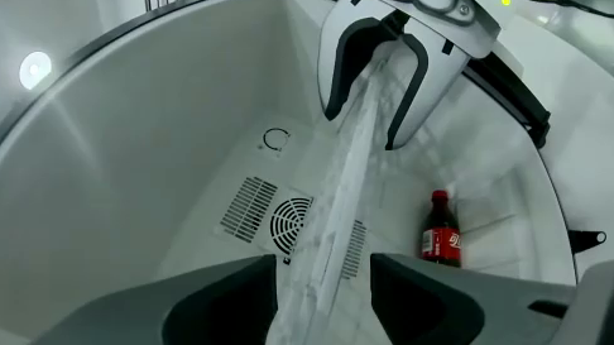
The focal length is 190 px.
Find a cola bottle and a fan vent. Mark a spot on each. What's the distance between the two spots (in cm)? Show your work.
Cola bottle: pixel (440, 231), depth ≈ 25.8 cm
Fan vent: pixel (287, 221), depth ≈ 24.6 cm
Gap across the image ≈ 22.6 cm
Depth gap = 25.8 − 24.6 = 1.2 cm
Distance = √(gap across the image² + depth gap²) = √(22.6² + 1.2²) = 22.6 cm
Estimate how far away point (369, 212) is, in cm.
29.8
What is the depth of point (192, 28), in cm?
10.2
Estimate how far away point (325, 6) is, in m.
0.19
